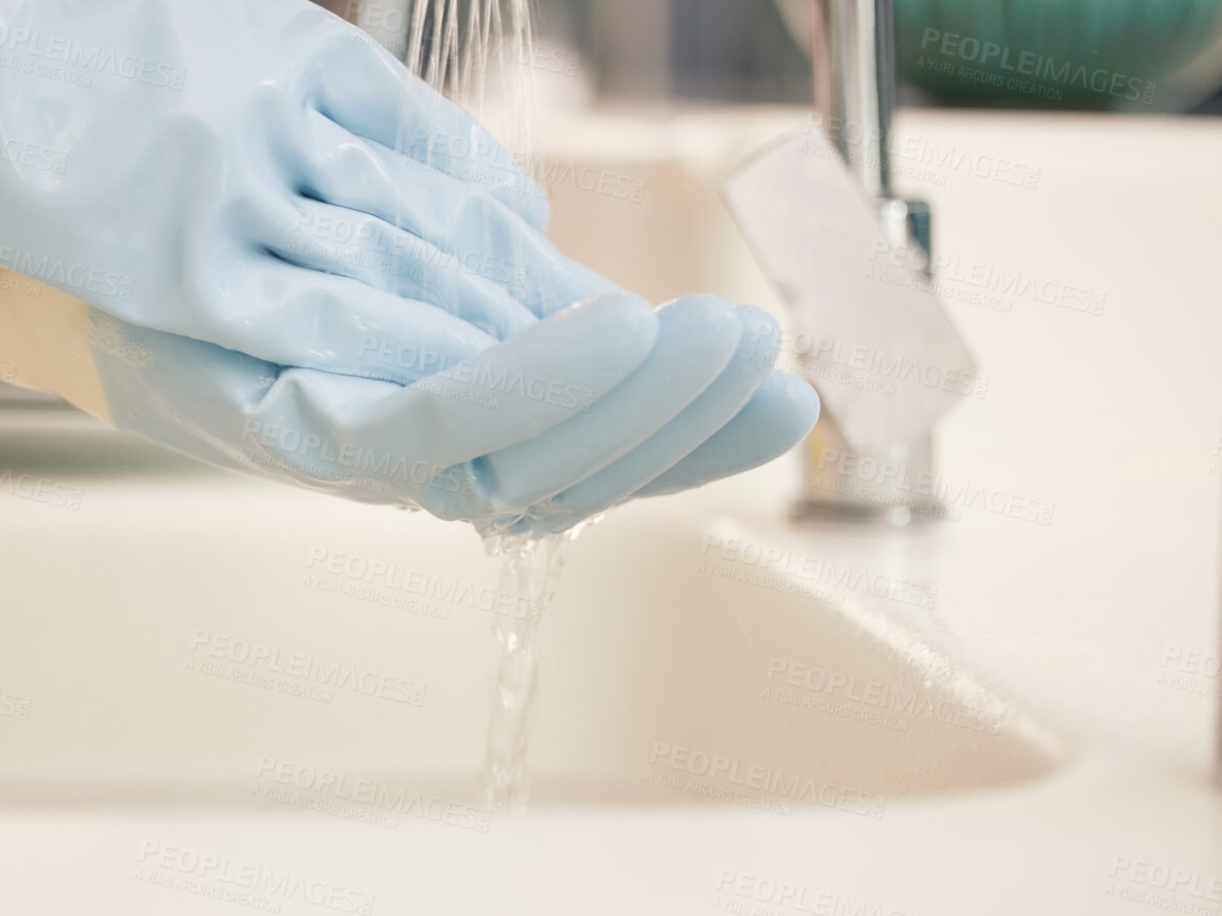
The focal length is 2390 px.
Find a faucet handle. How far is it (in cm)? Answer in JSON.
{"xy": [853, 292], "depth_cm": 65.9}
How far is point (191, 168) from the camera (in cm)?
48.4
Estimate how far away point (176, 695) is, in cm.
73.8
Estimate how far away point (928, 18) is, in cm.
90.4
